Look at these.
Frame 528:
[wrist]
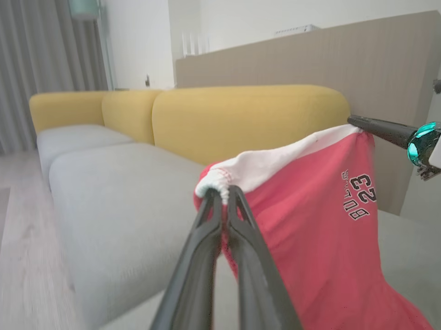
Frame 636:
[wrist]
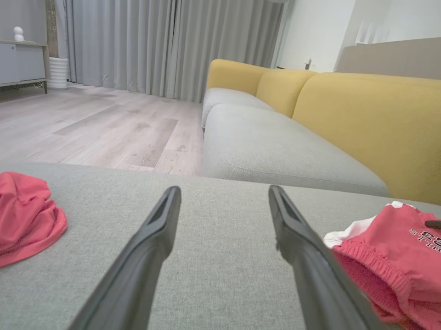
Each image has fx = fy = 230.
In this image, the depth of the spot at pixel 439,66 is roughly 943 millimetres.
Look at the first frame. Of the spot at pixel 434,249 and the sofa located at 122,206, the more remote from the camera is the sofa located at 122,206.
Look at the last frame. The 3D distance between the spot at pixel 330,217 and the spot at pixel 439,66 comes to 1113 millimetres.
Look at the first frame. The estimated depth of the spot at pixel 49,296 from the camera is 761 millimetres.
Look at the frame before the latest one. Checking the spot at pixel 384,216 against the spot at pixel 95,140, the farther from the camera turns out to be the spot at pixel 95,140.
